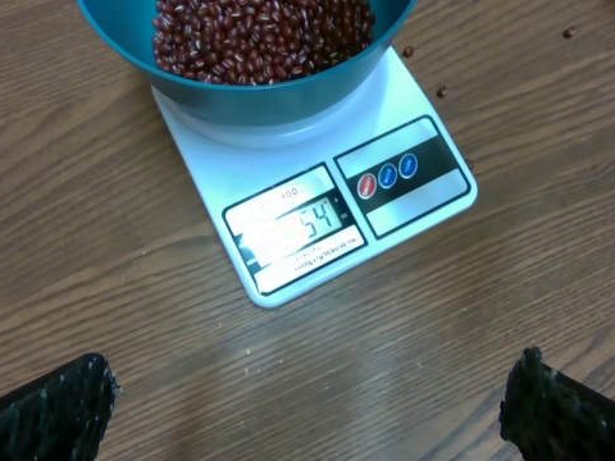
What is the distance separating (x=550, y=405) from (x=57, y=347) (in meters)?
0.252

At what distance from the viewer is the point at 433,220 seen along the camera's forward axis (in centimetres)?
24.5

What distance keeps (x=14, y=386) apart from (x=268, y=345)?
0.144 meters

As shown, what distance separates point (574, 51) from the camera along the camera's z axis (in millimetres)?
296

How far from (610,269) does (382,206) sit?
0.485 feet

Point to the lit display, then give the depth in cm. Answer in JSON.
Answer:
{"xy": [304, 231], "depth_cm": 24.0}

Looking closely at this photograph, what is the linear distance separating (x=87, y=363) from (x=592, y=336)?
10.40 inches

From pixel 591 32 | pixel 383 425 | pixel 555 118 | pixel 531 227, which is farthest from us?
pixel 591 32

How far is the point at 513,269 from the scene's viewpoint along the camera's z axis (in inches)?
9.86

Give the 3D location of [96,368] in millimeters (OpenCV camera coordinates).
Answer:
(-46, 30, 91)

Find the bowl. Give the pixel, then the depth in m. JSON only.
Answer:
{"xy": [251, 95], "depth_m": 0.175}

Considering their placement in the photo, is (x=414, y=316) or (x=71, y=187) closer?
(x=414, y=316)

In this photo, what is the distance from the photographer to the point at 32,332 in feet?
0.796

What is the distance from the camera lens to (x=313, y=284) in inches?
9.22

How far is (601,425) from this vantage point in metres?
0.066

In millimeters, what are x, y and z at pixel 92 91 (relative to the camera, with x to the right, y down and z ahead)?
(-148, -96, 289)

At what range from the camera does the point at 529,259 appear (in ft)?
0.827

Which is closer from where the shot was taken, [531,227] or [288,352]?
[288,352]

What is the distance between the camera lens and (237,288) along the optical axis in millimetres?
249
